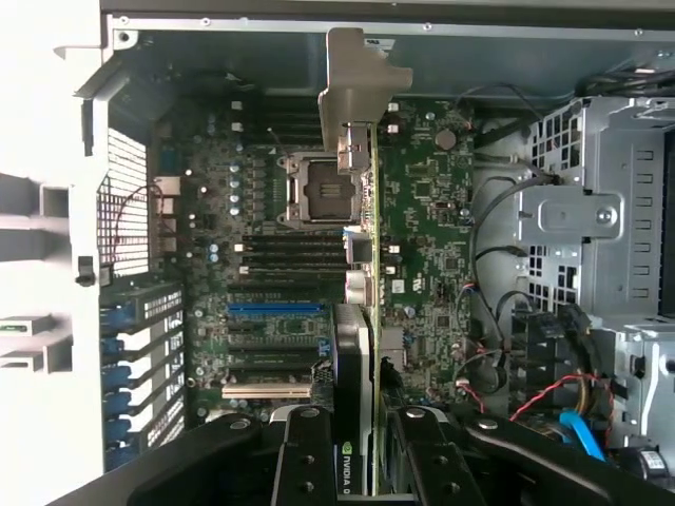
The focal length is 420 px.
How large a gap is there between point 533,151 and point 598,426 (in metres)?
0.262

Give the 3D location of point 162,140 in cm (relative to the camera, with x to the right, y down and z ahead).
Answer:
(-16.4, -11.1, 39.1)

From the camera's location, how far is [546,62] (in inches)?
12.44

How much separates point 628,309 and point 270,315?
1.039 feet

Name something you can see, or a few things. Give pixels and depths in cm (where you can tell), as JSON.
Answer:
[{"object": "silver end bracket", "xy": [359, 84], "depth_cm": 12.6}, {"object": "gpu", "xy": [371, 264]}, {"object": "motherboard", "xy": [422, 211], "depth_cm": 41.4}, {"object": "CPU socket", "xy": [310, 189], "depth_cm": 40.6}]

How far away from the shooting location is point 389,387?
135 millimetres

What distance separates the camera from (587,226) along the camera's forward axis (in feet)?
1.110

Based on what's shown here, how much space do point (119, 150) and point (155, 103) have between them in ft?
0.163

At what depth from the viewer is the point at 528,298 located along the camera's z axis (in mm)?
408

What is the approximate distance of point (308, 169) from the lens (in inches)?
15.94

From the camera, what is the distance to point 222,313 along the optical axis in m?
0.412

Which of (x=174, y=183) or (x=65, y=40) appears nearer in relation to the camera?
(x=65, y=40)

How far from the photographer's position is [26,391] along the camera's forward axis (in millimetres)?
426

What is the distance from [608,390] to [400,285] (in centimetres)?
19.4

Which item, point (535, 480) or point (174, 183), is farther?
point (174, 183)

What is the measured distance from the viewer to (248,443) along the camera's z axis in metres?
0.093

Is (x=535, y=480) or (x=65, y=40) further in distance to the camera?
(x=65, y=40)

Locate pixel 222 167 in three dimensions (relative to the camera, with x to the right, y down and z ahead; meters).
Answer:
(-0.112, -0.088, 0.404)
